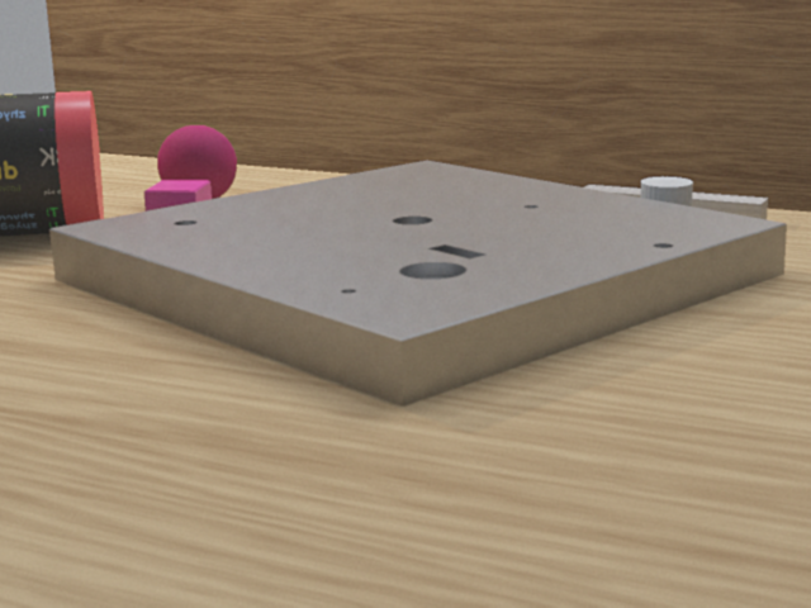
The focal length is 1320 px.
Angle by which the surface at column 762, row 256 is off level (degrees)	90
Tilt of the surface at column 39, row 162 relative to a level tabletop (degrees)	80
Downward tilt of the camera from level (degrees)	16
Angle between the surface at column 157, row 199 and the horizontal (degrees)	90
